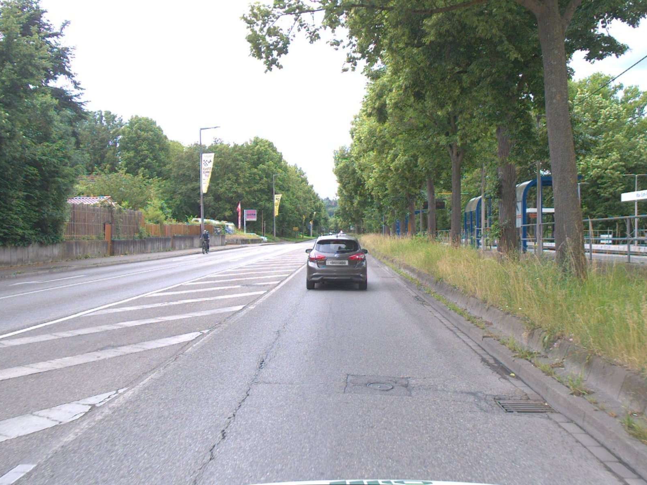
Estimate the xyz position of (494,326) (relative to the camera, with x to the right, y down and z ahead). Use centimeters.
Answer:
(270, 126, 1025)

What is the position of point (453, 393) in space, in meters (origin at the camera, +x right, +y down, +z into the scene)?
(1.30, 1.44, 6.47)

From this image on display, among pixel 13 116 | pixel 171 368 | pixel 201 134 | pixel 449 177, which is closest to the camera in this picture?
pixel 171 368

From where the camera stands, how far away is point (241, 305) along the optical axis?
1387 centimetres

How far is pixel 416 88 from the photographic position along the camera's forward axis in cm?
2005

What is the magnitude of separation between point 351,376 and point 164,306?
7.32m

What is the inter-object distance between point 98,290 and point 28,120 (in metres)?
10.2

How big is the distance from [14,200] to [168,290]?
12.3 meters

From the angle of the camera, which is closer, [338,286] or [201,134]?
[338,286]

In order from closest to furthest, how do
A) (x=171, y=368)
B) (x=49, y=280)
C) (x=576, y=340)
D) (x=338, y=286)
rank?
(x=576, y=340) < (x=171, y=368) < (x=338, y=286) < (x=49, y=280)

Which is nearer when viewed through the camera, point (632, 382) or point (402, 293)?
point (632, 382)

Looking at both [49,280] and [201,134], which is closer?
[49,280]

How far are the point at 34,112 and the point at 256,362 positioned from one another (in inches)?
952

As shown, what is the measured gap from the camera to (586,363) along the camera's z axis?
21.9ft

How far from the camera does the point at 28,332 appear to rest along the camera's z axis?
10.1 metres

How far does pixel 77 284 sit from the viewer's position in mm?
19883

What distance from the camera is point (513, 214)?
75.4ft

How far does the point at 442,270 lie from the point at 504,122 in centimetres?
403

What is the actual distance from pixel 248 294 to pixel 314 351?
8.29 m

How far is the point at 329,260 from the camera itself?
1789cm

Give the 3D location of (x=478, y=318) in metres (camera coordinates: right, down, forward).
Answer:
(2.60, 1.21, 10.85)

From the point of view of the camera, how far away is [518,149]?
1614cm

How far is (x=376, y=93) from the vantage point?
68.4ft
